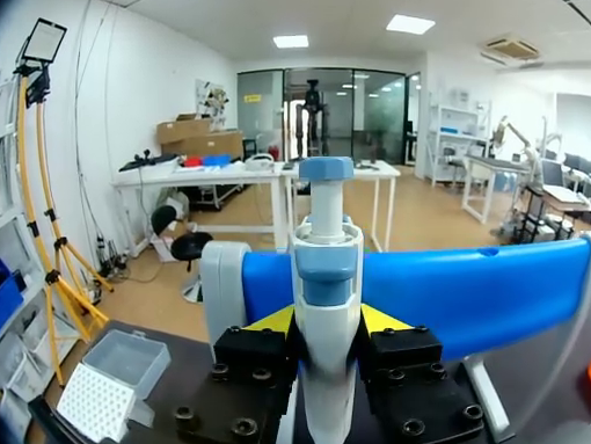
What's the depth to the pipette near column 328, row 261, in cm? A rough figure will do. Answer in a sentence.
From the viewpoint of this photo, the pipette near column 328, row 261 is 8 centimeters away.

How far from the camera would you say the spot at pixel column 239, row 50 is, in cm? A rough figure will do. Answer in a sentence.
Along the camera's viewing axis, the spot at pixel column 239, row 50 is 399 centimeters out.

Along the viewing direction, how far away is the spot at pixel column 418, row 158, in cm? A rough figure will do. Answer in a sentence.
The spot at pixel column 418, row 158 sits 424 centimeters from the camera.

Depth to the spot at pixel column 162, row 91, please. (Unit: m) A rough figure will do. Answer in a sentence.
The z-distance from the camera to the spot at pixel column 162, row 91 is 2.57 meters.

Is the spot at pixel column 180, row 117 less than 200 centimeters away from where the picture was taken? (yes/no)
No.

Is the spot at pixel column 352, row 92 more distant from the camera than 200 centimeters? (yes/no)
Yes.

